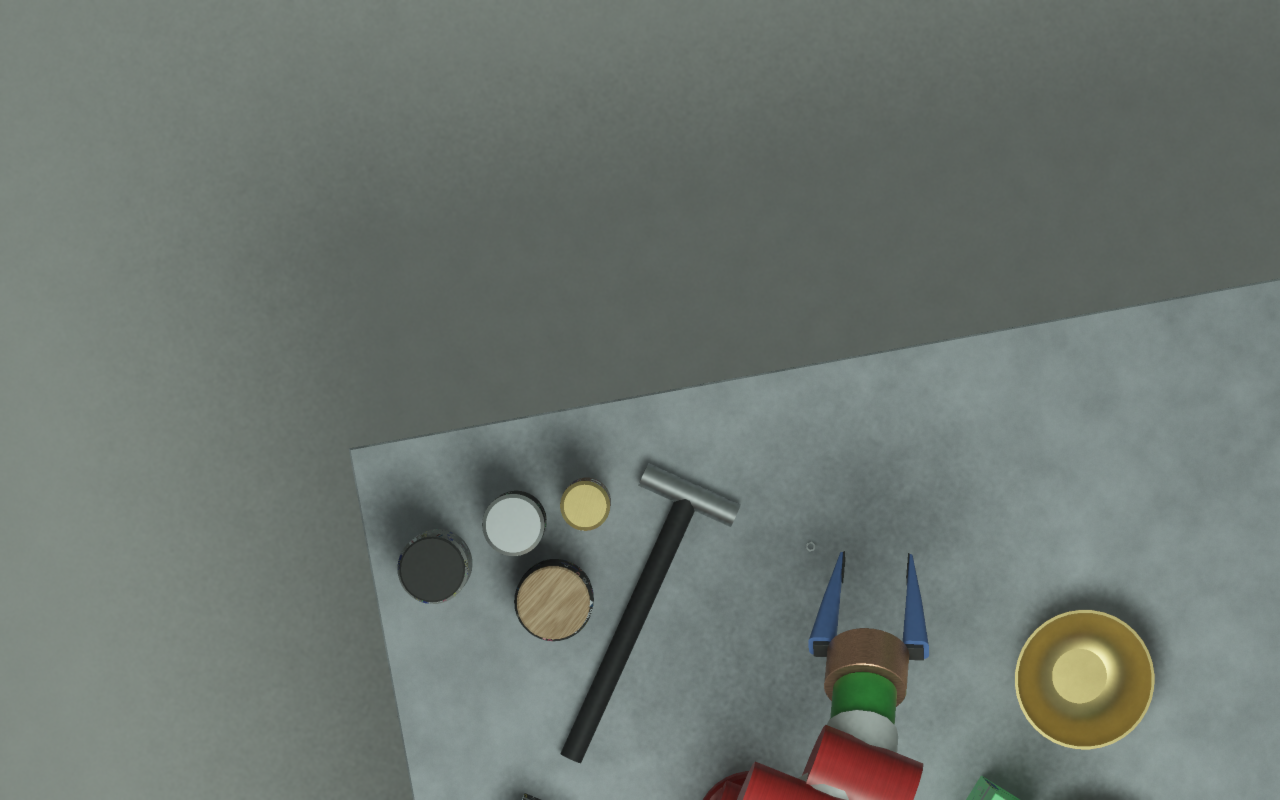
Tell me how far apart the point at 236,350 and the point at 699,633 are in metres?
1.13

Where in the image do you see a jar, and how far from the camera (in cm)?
[554,600], 461.7 cm

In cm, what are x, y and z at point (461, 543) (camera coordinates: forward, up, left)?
(465.2, -15.4, 19.1)

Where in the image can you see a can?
[514,523]

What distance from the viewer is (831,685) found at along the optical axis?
4379mm

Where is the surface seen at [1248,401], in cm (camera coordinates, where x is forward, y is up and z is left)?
(472.2, -0.2, -66.1)

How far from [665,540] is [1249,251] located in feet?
4.12

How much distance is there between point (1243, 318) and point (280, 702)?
153.0 centimetres

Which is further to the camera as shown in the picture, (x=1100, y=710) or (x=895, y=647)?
(x=1100, y=710)

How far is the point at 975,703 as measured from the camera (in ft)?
15.50

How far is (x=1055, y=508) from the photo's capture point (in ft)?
15.50

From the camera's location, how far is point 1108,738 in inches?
184.24

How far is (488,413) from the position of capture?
563.9 centimetres

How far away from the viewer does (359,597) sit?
5.64m

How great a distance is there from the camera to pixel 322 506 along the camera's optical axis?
564.0 cm

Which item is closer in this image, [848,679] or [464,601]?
[848,679]

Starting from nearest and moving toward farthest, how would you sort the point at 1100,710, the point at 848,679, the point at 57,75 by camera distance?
the point at 848,679 → the point at 1100,710 → the point at 57,75

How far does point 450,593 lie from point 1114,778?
0.76 meters

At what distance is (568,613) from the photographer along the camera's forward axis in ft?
15.15
